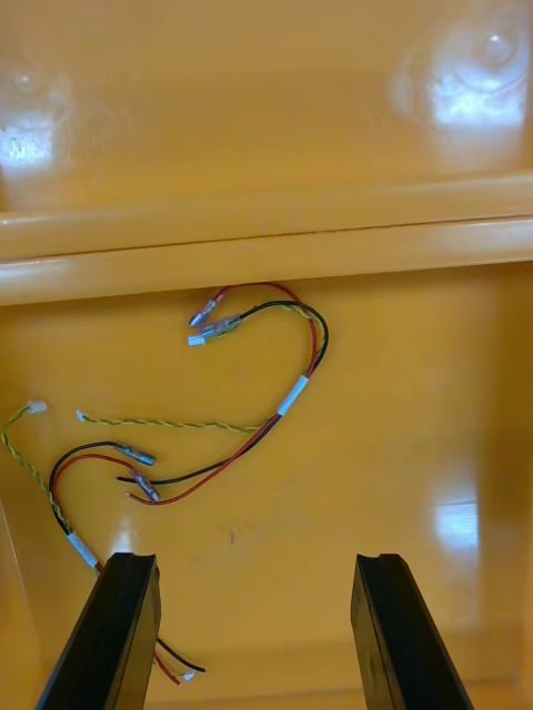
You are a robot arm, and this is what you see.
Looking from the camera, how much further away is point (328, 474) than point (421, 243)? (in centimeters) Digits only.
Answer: 9.3
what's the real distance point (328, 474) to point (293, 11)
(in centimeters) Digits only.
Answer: 22.1
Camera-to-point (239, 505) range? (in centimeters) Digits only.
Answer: 24.5
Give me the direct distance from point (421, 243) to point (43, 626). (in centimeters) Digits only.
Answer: 29.9
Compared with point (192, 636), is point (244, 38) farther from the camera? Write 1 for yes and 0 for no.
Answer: 0
